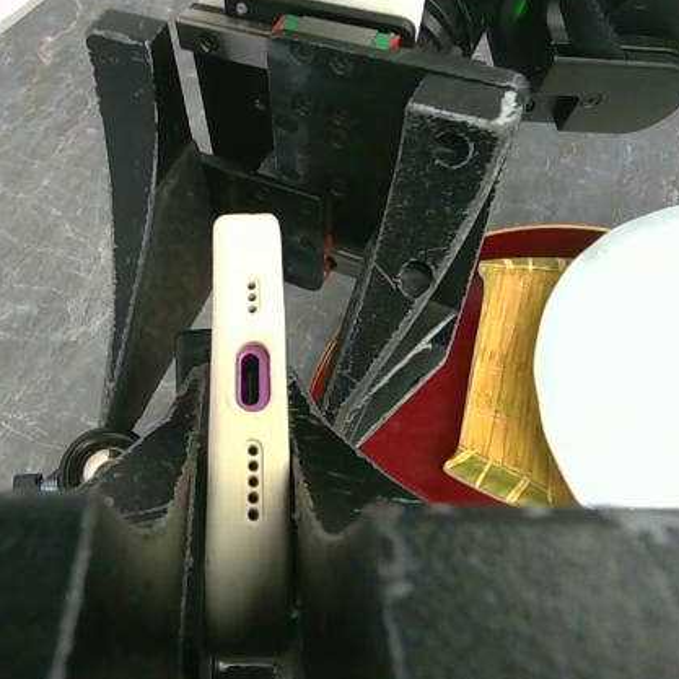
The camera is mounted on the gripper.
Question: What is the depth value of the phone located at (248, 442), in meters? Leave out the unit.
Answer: 0.091

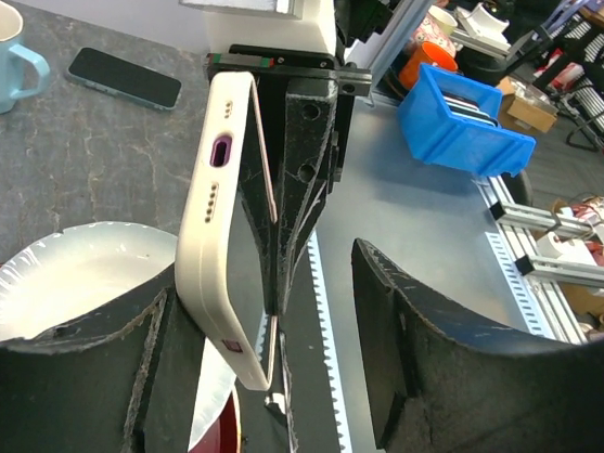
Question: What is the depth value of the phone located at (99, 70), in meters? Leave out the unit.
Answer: 0.587

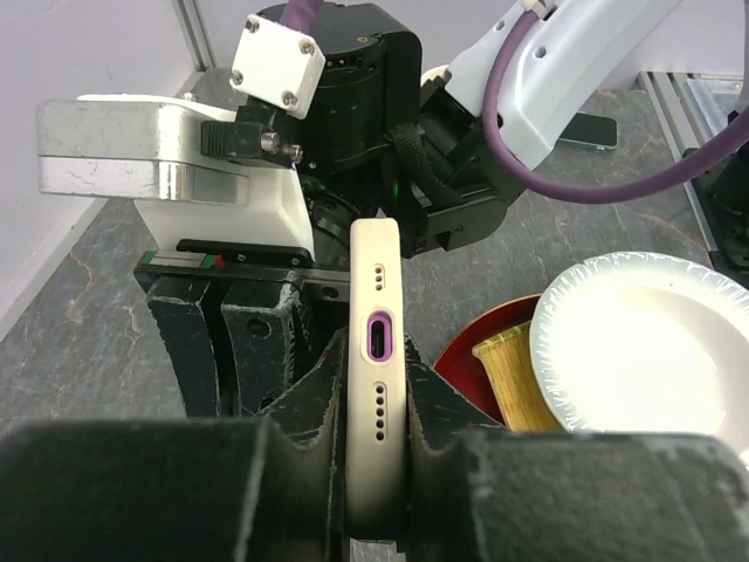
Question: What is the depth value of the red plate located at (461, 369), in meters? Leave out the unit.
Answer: 0.404

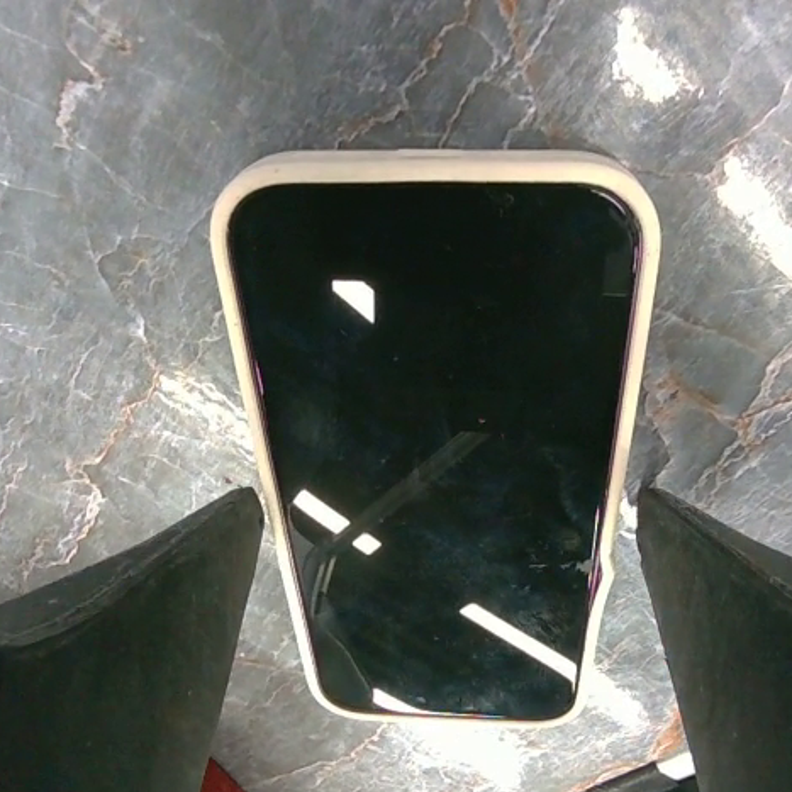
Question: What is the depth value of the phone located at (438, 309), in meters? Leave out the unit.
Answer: 0.118

